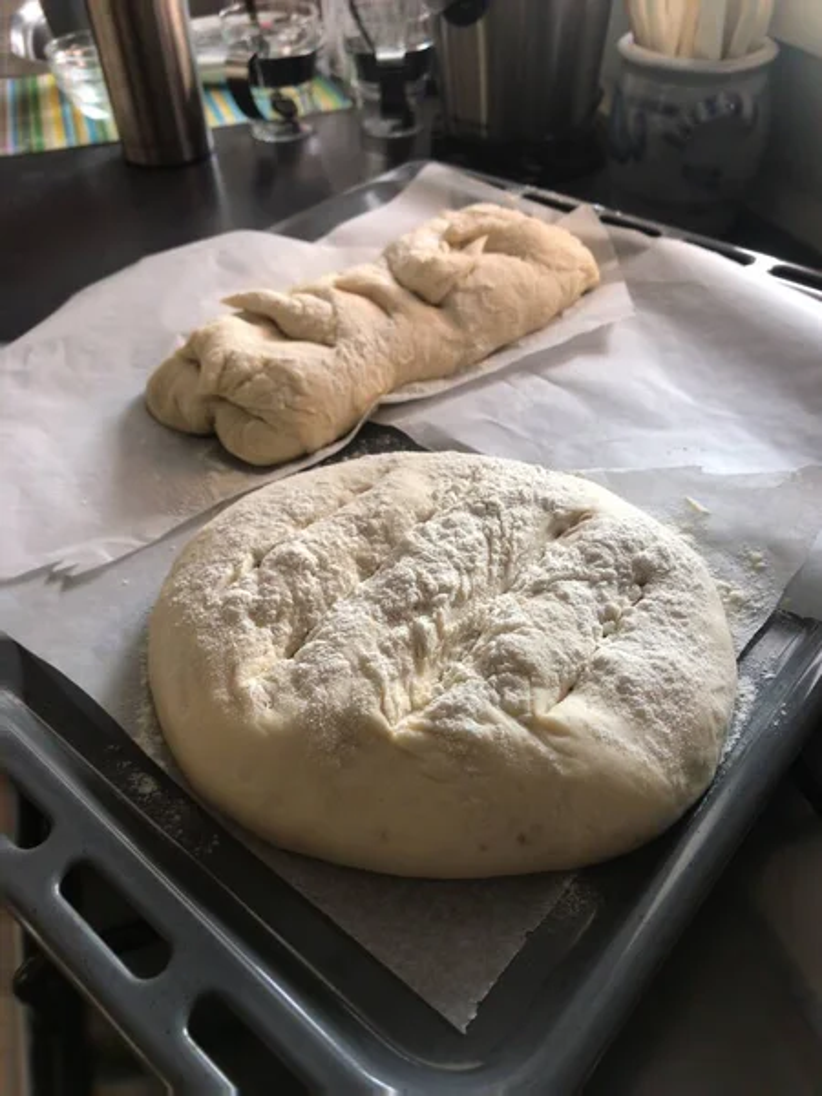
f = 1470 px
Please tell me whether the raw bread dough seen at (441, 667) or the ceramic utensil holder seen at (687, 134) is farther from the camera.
The ceramic utensil holder.
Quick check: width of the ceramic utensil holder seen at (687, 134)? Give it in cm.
11.9 cm, roughly.
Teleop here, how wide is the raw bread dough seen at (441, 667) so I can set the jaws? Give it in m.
0.202 m or so.
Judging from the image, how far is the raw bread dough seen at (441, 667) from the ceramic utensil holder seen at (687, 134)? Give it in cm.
I'd say 50.9 cm.
